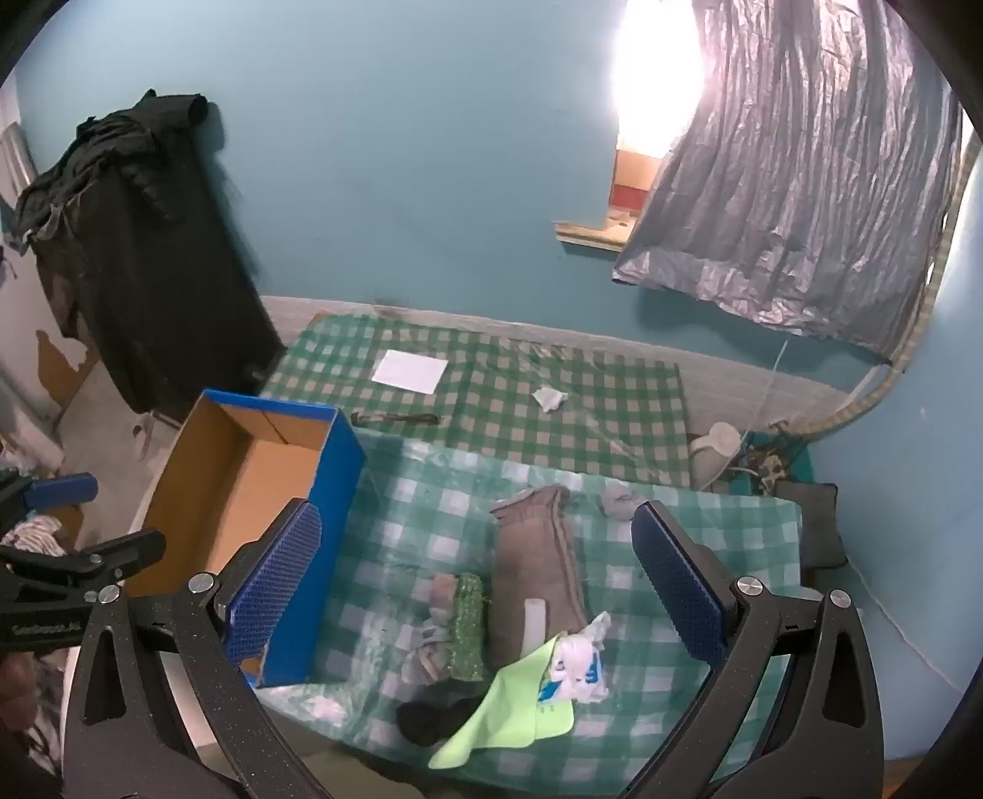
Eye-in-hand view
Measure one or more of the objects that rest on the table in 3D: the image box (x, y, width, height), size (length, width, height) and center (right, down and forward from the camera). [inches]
green sponge: [449, 573, 35, 109]; [4.1, 1.2, 2.4]; [-0.8, 8.9, 12.7] in

